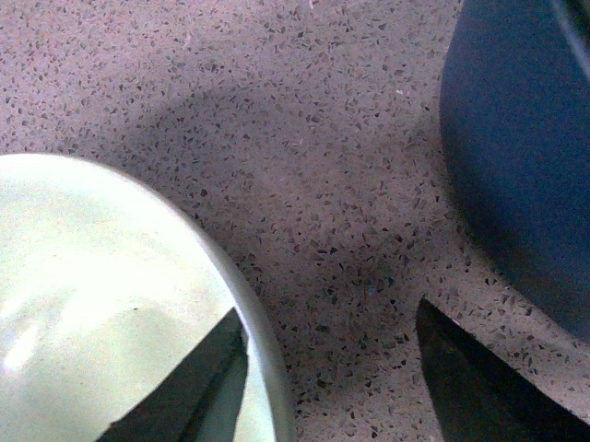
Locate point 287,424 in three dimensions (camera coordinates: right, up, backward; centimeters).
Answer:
(-0.2, -4.0, -7.3)

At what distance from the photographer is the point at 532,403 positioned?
64 mm

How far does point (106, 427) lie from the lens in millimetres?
123

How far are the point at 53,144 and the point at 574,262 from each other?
166mm

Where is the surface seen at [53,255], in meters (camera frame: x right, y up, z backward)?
(-0.079, -0.010, -0.119)

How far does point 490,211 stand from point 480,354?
0.032 m

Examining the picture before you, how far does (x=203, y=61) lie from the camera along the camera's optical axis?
5.24 inches

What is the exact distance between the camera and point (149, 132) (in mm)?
133

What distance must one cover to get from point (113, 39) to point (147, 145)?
0.048 m

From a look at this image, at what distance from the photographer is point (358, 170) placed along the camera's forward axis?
0.383 feet

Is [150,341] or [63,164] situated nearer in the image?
[63,164]

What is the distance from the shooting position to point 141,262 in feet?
0.397

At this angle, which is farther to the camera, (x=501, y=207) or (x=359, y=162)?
(x=359, y=162)

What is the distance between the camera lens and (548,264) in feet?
0.231

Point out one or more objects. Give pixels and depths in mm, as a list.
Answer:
- dark navy pot [525,166]: 61 mm

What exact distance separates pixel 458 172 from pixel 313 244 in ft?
0.153

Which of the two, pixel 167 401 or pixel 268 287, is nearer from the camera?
pixel 167 401

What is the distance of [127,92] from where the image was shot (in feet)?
0.451
